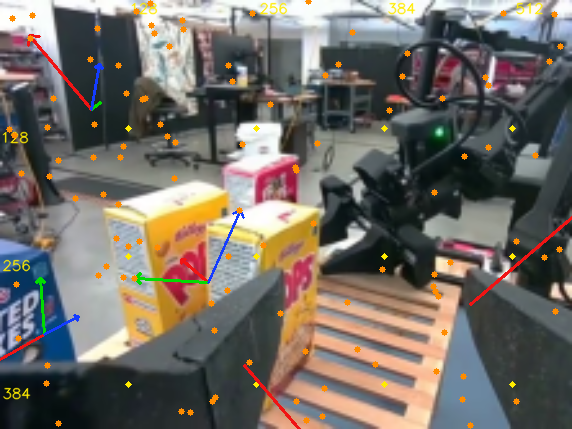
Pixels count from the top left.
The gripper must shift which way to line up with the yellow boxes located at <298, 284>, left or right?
Left.
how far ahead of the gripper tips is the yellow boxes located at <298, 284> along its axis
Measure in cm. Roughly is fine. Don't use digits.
Thirteen centimetres.
